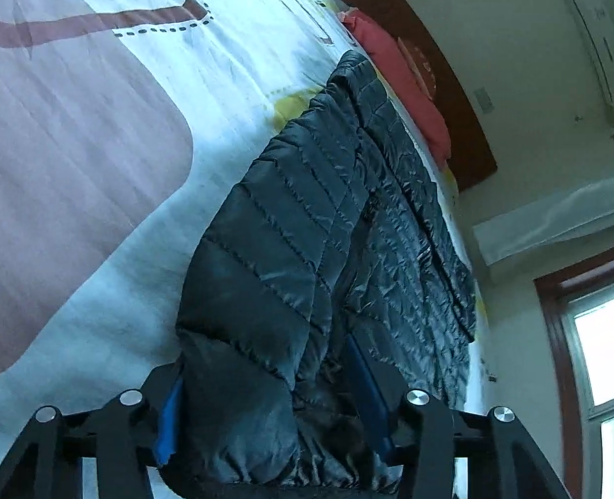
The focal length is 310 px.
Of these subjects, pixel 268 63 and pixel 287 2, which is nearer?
pixel 268 63

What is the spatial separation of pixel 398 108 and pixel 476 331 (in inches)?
32.71

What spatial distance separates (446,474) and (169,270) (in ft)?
0.406

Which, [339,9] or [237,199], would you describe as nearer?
[237,199]

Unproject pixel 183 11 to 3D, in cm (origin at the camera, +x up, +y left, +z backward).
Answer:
(21.1, 10.0, -18.9)

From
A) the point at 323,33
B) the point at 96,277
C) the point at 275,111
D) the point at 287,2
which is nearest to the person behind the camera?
the point at 96,277

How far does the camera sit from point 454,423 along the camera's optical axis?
0.066m

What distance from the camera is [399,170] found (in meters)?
0.399

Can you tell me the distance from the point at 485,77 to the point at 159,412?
2180 mm

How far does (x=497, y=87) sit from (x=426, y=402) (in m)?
2.170

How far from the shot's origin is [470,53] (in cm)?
140.8

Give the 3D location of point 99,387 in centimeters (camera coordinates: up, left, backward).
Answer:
(-4.8, 7.2, -8.0)

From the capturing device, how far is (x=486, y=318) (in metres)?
1.028

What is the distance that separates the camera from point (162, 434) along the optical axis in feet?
0.201

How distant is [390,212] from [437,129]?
1.289 m

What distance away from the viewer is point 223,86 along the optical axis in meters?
0.196

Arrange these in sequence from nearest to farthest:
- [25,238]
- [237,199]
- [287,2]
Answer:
[25,238], [237,199], [287,2]

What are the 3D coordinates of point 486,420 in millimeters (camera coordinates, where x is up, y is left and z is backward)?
(-47, -53, -66)

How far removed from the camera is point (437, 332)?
372 mm

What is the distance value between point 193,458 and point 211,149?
15.6cm

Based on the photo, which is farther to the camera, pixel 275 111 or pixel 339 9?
pixel 339 9

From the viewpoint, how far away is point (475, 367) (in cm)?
68.6

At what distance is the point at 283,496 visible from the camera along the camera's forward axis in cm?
8.3
